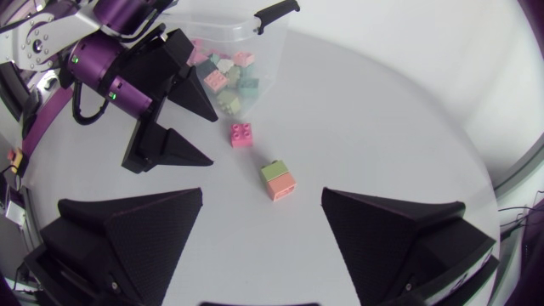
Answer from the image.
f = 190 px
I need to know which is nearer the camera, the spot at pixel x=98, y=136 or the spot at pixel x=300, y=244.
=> That would be the spot at pixel x=300, y=244.
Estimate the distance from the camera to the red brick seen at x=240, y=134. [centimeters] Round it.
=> Estimated at 29 cm.
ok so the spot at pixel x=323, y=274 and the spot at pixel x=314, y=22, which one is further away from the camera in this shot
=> The spot at pixel x=314, y=22, it's more distant.
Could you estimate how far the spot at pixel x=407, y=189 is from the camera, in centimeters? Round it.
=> That's 26 cm.
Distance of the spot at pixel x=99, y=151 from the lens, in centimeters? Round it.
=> Its depth is about 28 cm.
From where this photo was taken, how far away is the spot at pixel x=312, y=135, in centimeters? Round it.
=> Estimated at 31 cm.
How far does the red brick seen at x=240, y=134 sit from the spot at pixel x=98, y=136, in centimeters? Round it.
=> It comes to 33 cm.
